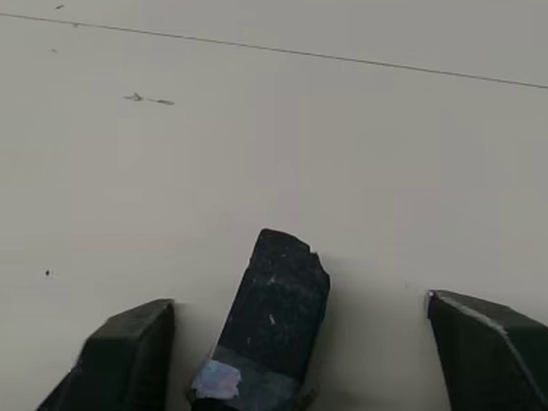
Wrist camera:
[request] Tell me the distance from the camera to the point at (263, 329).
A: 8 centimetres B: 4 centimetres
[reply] A
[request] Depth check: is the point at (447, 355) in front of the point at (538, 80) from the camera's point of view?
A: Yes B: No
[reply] A
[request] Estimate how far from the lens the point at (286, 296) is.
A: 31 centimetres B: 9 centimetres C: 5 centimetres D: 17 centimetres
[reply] B
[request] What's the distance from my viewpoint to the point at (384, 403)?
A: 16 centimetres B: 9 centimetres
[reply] B
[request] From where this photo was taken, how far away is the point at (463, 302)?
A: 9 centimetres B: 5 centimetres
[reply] A
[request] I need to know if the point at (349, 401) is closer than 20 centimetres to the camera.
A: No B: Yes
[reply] B
